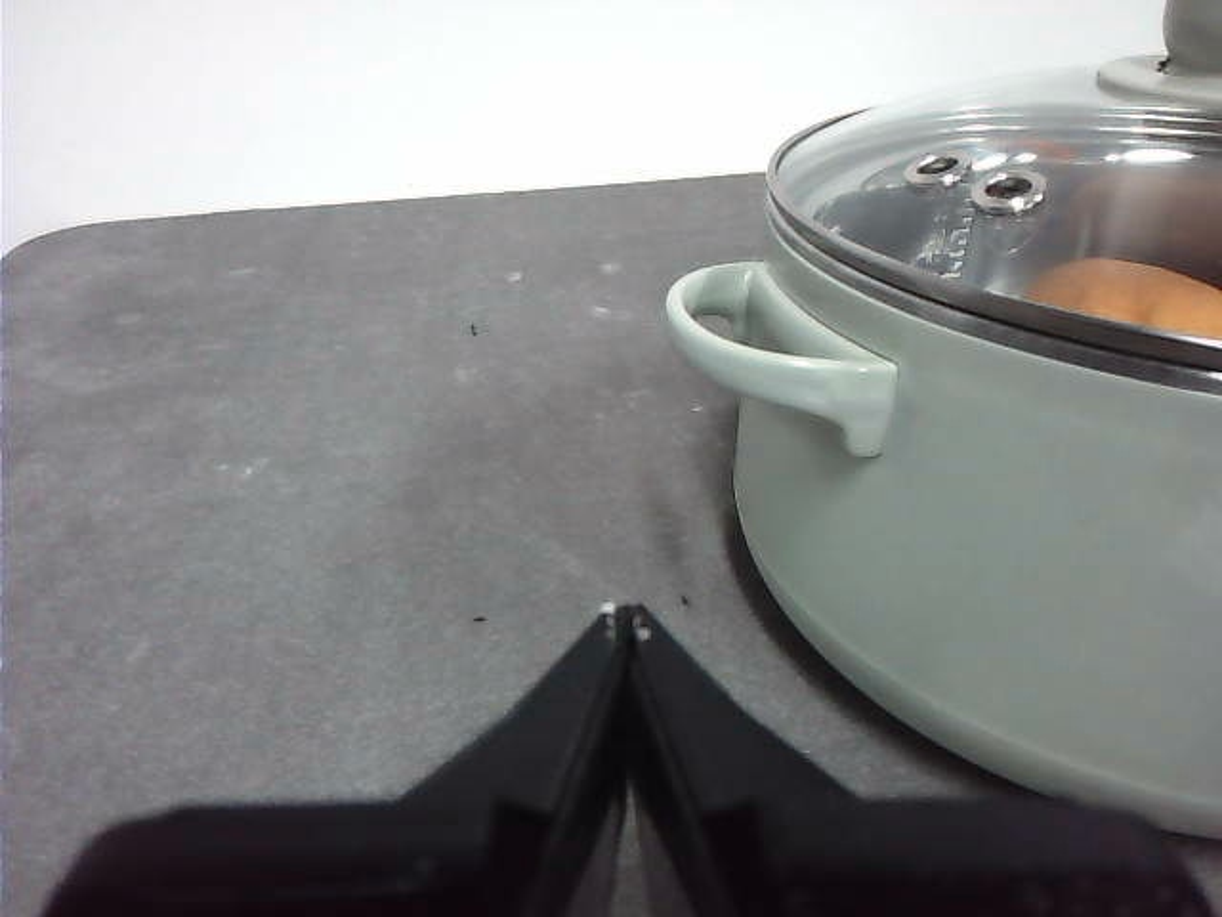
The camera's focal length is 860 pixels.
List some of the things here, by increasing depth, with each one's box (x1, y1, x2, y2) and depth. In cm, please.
light green pot: [666, 231, 1222, 837]; 19.0 cm
orange food item: [1027, 258, 1222, 338]; 26.2 cm

